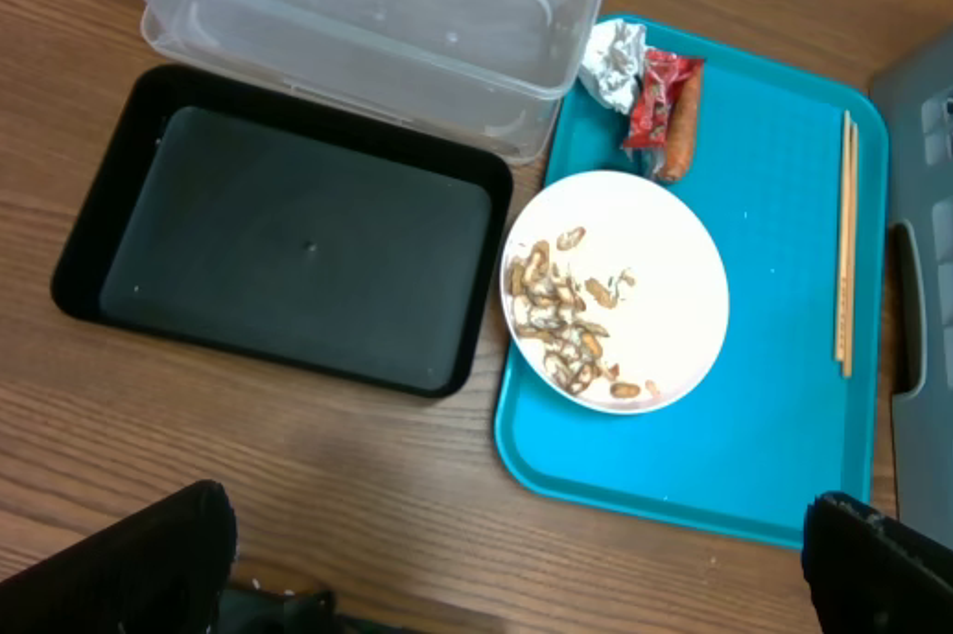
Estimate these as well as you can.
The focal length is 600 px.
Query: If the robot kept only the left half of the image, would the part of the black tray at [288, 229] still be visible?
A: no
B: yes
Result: B
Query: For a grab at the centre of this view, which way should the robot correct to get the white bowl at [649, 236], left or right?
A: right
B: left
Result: A
